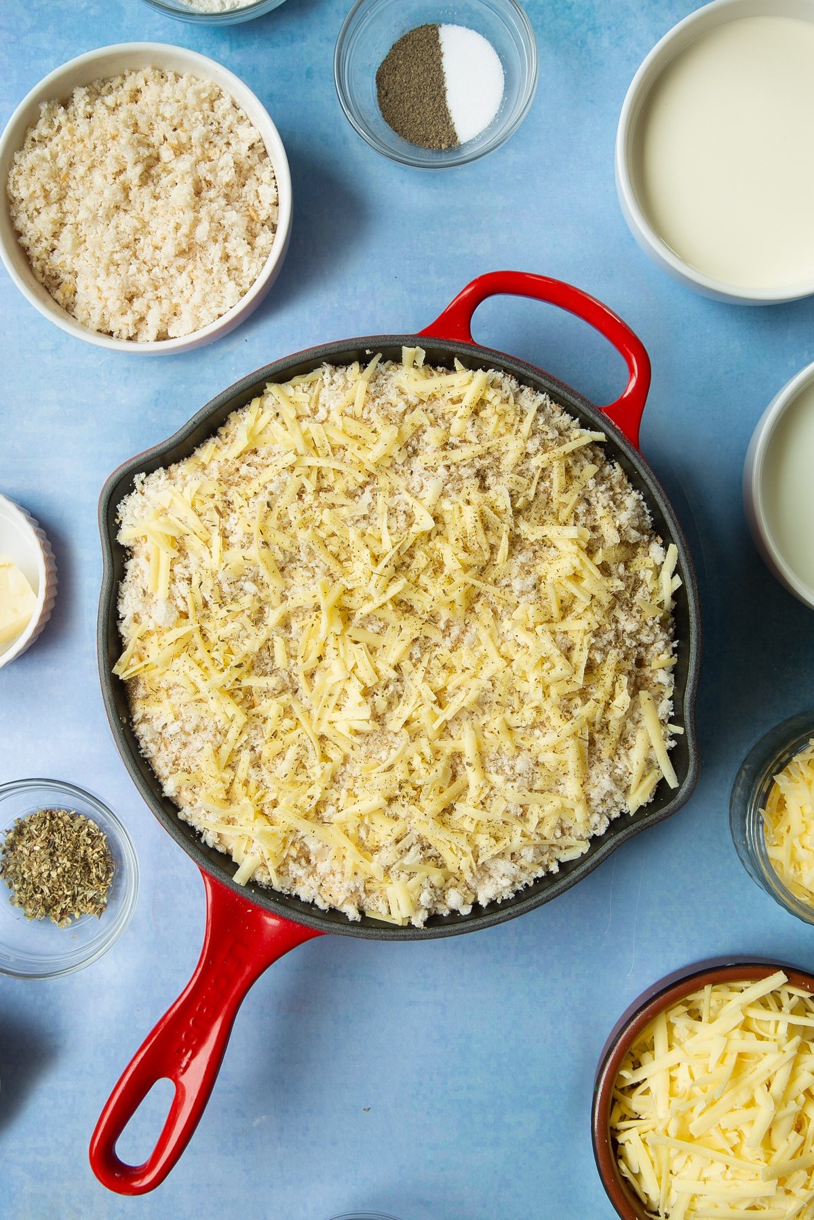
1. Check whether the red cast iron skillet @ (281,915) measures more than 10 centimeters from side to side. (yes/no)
yes
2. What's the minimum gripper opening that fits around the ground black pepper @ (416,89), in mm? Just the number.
34
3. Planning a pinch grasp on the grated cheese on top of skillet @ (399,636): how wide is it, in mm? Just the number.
241
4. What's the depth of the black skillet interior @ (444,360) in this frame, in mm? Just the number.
487
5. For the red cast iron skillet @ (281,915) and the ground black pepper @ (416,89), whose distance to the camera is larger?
ground black pepper
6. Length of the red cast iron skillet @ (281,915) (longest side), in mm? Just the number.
447
